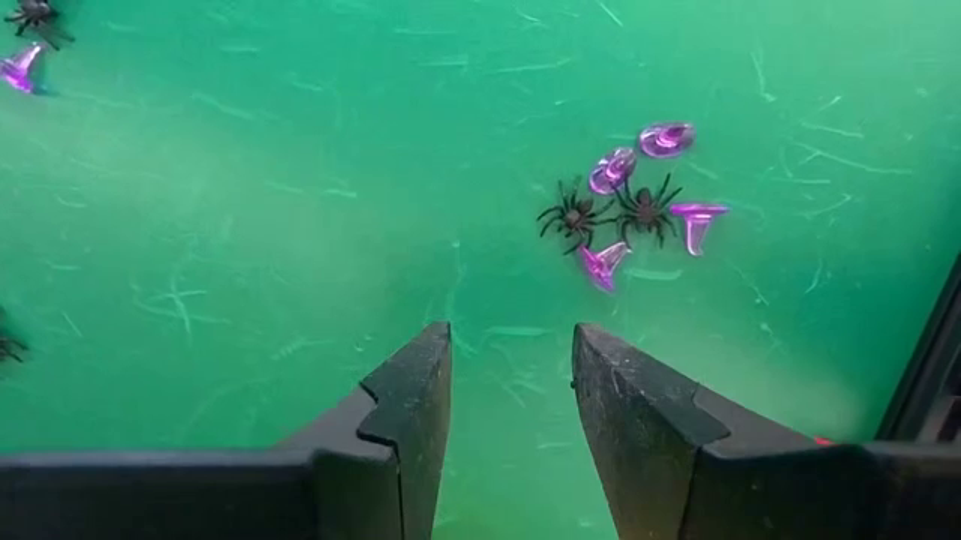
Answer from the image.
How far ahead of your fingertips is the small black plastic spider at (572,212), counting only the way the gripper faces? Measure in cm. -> The approach-axis offset between the TCP and the small black plastic spider at (572,212) is 11.4 cm.
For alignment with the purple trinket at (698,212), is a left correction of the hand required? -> no
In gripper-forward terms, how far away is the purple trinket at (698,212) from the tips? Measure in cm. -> The axial distance from the jaws to the purple trinket at (698,212) is 11.1 cm.
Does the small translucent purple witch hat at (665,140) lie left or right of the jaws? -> Compared with the jaws, the small translucent purple witch hat at (665,140) is off to the right.
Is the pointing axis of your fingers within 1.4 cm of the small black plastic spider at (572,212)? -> no
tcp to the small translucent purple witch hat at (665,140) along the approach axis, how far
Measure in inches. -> The axial distance from the jaws to the small translucent purple witch hat at (665,140) is 4.8 in.
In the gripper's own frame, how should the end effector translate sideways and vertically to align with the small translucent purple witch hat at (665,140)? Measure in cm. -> The sideways and vertical offset from the gripper's axis to the small translucent purple witch hat at (665,140) is 7.1 cm to the right and 3.3 cm up.
